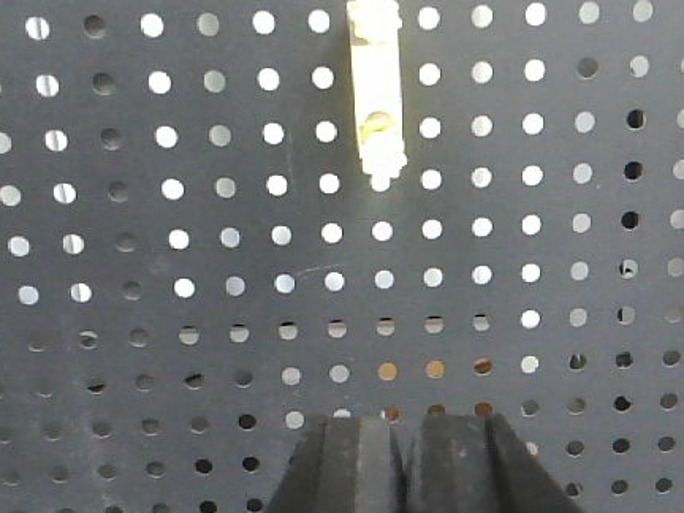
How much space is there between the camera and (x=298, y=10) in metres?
0.230

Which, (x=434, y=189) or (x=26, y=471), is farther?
(x=26, y=471)

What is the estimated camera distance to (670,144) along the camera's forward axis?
0.237 metres

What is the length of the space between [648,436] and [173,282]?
0.169 meters

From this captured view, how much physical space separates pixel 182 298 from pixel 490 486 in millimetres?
175

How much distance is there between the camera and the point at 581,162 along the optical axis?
9.42 inches

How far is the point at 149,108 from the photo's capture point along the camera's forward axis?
238 millimetres

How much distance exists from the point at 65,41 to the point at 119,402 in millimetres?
115

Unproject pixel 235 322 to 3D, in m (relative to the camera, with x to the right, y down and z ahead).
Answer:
(-0.034, 0.021, 0.256)

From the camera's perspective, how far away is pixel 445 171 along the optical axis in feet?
0.791

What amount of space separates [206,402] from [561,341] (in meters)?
0.120

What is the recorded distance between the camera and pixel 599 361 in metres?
0.258

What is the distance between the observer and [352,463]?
98 mm

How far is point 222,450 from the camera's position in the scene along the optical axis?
0.883 ft

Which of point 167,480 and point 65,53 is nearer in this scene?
point 65,53

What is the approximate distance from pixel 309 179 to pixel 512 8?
79 mm

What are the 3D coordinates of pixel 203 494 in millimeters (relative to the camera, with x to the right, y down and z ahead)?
(-48, 82, 274)

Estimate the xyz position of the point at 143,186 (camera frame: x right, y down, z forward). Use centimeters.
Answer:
(-6.0, -2.1, 24.4)

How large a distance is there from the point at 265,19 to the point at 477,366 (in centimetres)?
12.9

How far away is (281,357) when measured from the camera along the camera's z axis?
25.9 cm

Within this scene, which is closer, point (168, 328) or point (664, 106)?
point (664, 106)
